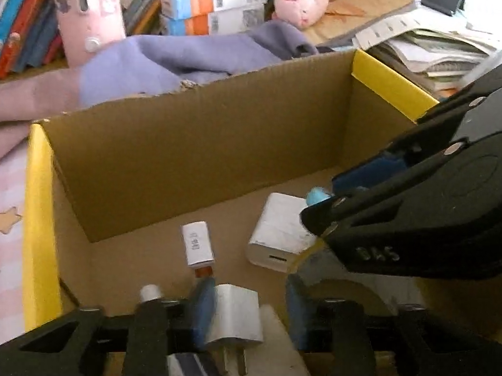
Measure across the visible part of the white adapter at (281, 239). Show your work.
Physical size ≈ 5.7 cm
Endpoints: (269, 269), (300, 197)
Apparent size = √((300 - 269)² + (269 - 197)²) = 78 px
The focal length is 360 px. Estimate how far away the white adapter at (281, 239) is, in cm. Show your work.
Distance = focal length × physical size / apparent size = 360 × 5.7 / 78 = 26.3 cm
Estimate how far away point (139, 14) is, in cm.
45.8
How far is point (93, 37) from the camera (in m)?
0.39
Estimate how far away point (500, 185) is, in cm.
7.0
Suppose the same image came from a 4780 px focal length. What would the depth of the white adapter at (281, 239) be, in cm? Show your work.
Distance = focal length × physical size / apparent size = 4780 × 5.7 / 78 = 349.3 cm
